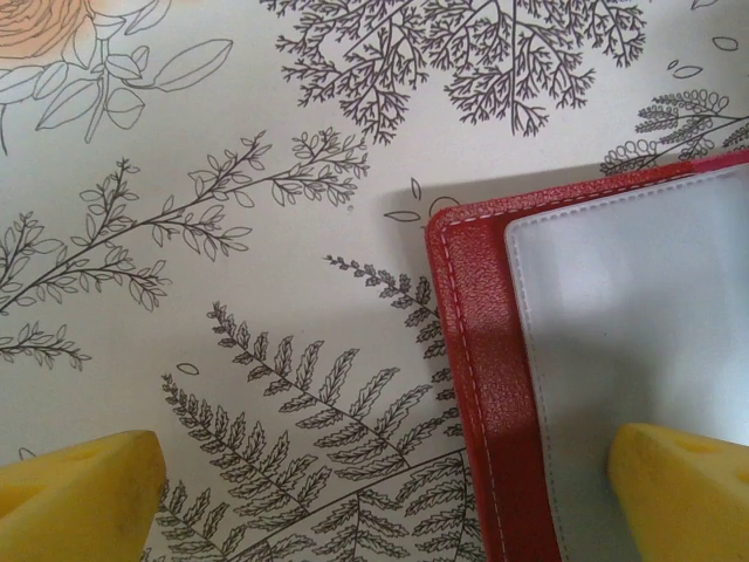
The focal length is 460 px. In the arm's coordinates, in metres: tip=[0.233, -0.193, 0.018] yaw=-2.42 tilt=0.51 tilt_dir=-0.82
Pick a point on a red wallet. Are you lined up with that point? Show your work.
Red wallet: at (469, 258)
Spot straight below the gripper: (387, 439)
Gap right in the picture ~ 0.018 m
Gap up in the picture ~ 0.039 m
Picture right, in the arm's axes = (cos(yaw), sin(yaw)) = (cos(-2.42), sin(-2.42)) = (-0.751, -0.661)
Picture up, in the arm's axes = (-sin(yaw), cos(yaw)) = (0.661, -0.751)
Move = gap right * picture right + gap up * picture up = 0.018 * (-0.751, -0.661) + 0.039 * (0.661, -0.751) = (0.012, -0.041) m
Target = tip + move = (0.233, -0.193) + (0.012, -0.041) = (0.245, -0.234) m
Distance to move = sqrt(0.012**2 + (-0.041)**2) = 0.043 m
Lined up (within 0.02 m)? 0.043 >= 0.02, so no
